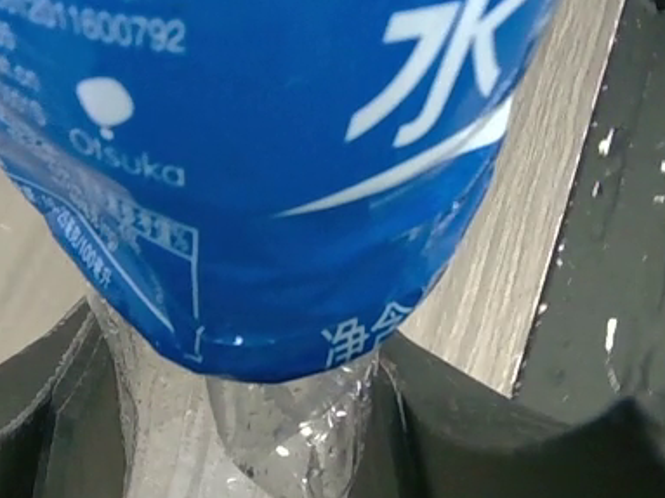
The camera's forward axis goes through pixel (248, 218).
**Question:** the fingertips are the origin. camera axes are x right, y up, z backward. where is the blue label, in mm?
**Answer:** (3, 32, 101)

